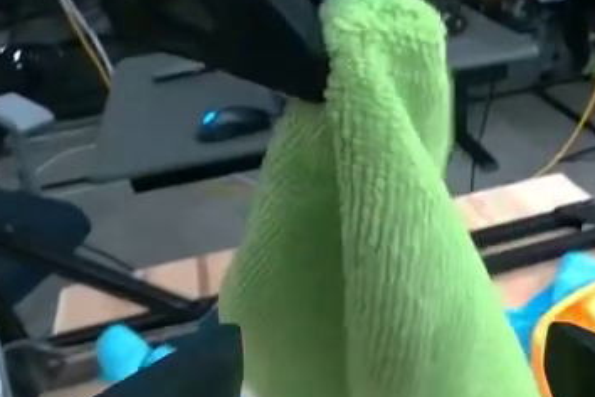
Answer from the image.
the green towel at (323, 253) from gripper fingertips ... 0.03 m
